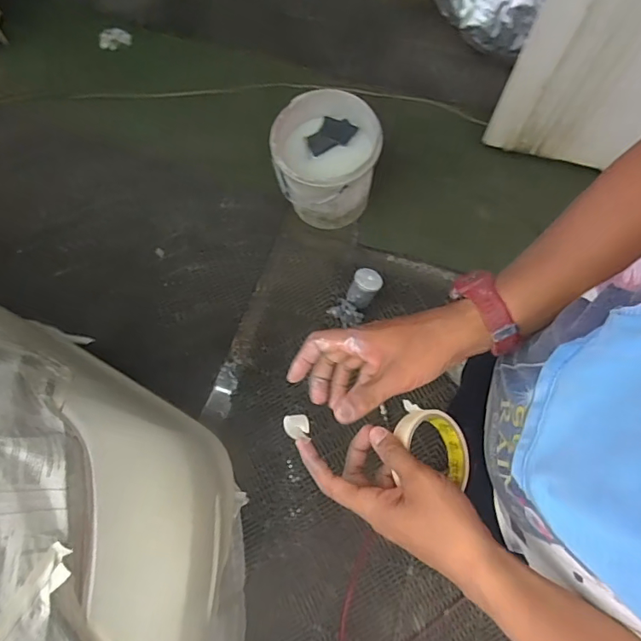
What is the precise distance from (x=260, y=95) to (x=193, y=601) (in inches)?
59.70

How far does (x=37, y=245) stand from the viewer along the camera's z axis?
1570 millimetres

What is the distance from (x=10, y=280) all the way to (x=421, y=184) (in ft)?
4.312

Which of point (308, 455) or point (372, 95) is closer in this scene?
point (308, 455)

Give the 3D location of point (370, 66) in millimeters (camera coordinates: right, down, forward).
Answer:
(182, -927, 1808)

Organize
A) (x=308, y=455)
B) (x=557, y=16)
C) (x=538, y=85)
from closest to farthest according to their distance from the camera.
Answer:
(x=308, y=455) → (x=557, y=16) → (x=538, y=85)

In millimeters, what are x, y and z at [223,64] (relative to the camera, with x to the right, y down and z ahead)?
(-340, -901, 1740)

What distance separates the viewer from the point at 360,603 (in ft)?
4.358

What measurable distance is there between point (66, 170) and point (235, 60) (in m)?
0.686

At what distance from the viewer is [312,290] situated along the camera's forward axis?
1.513 meters

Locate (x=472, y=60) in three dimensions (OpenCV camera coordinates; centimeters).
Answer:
(50.8, -86.9, 165.1)

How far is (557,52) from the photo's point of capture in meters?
1.172

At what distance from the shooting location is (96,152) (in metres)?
1.641

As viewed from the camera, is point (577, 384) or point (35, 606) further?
point (35, 606)

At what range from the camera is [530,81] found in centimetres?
127.7

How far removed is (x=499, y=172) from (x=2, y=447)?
1.493m

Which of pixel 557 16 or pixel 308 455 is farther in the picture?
pixel 557 16

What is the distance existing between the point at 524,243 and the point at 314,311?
703mm

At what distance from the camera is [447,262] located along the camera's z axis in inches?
63.49

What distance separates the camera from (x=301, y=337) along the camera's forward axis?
57.86 inches

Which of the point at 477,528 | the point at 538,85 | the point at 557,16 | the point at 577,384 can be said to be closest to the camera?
the point at 577,384

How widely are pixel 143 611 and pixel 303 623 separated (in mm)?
751

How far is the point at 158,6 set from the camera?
176.7 centimetres
